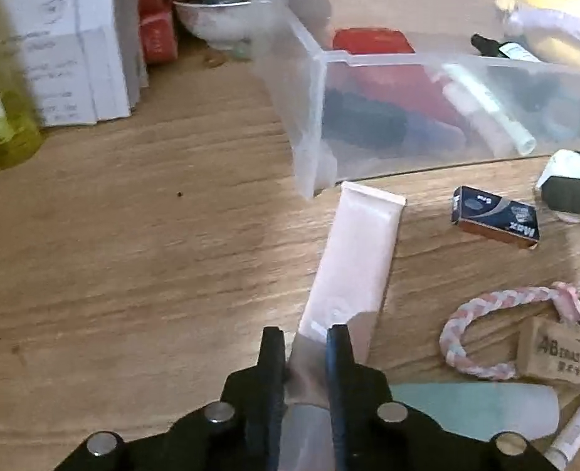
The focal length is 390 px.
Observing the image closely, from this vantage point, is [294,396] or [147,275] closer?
[294,396]

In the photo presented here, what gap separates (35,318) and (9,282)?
0.104ft

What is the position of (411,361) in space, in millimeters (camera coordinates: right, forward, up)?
(48, 141, -49)

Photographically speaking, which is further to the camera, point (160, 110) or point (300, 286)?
point (160, 110)

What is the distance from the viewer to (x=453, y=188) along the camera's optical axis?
203 mm

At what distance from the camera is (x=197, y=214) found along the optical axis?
18.7 cm

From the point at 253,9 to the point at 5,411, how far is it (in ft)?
0.920

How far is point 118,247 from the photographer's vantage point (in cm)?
17.4

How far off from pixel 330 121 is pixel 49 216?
158 millimetres

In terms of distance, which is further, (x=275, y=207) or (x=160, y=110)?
(x=160, y=110)

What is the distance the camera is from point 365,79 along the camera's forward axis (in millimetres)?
146

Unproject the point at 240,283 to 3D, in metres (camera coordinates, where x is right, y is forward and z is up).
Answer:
(-0.021, 0.163, -0.020)

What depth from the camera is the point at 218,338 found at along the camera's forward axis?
0.482ft

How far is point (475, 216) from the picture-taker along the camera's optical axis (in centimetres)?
18.0

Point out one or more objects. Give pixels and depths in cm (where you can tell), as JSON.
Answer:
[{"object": "clear plastic bin", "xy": [308, 101]}, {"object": "pink tube", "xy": [358, 257], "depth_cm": 15.8}, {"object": "mint tube", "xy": [471, 405], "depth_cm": 11.6}]

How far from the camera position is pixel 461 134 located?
0.191 m

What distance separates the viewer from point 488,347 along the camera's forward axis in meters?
0.142

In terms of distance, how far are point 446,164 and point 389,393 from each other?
0.162 metres
